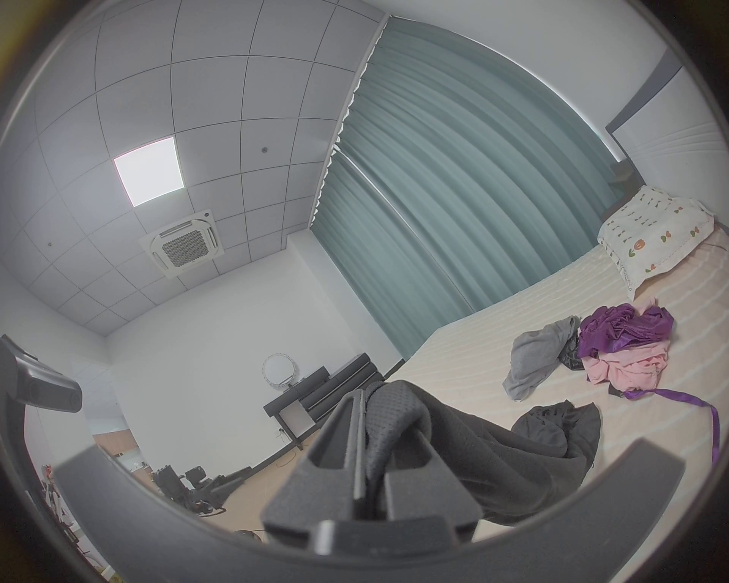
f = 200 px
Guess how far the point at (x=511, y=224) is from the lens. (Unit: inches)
Approximately 49.0 in

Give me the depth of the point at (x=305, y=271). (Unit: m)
Approximately 3.297 m

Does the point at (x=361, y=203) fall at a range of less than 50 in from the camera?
No

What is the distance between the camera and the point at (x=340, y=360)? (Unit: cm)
Approximately 306.9 cm

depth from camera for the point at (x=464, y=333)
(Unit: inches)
Approximately 49.2 in

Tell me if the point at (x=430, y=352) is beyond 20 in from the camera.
Yes

